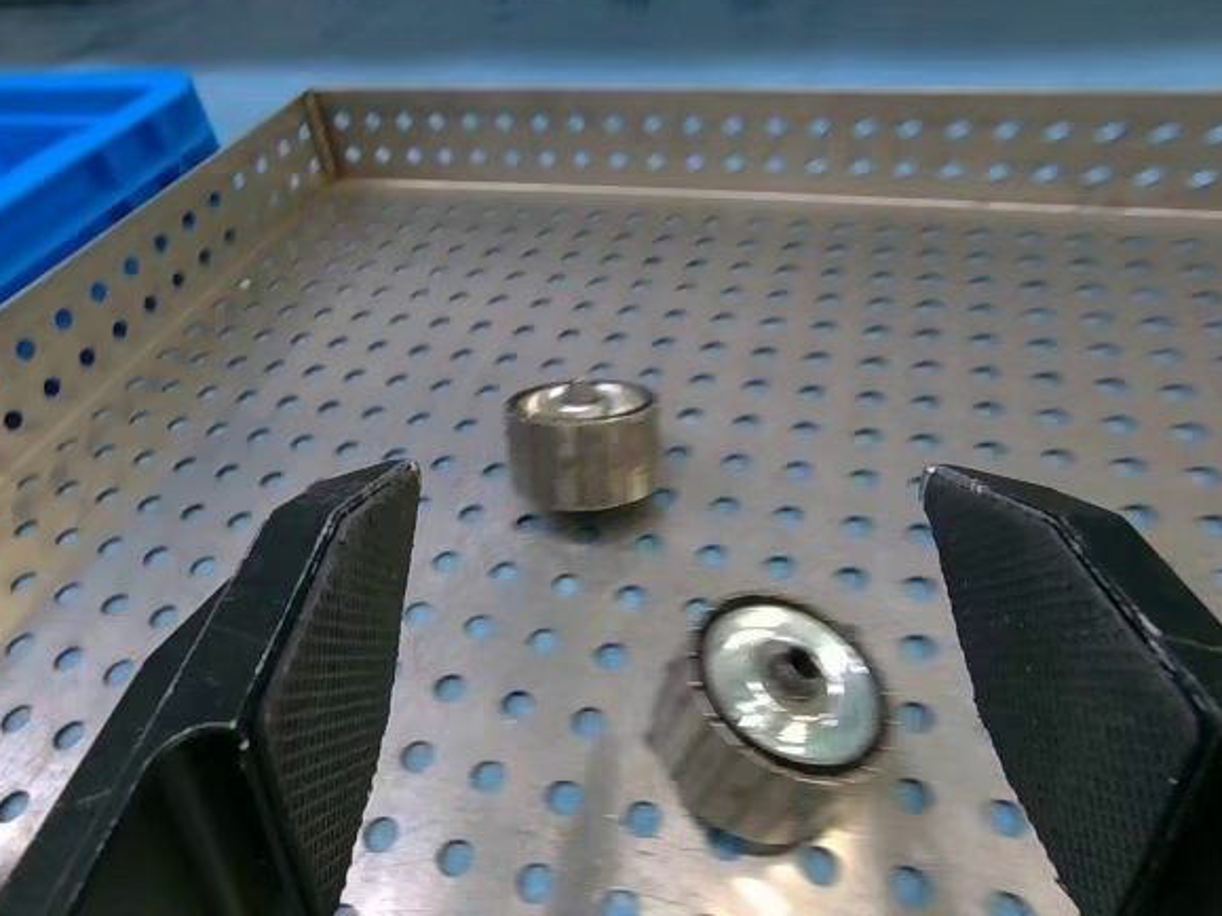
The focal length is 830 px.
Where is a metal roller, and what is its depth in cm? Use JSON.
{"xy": [769, 716], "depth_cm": 13.0}
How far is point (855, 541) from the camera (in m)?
0.19
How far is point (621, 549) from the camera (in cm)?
19.5
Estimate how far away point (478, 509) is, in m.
0.21
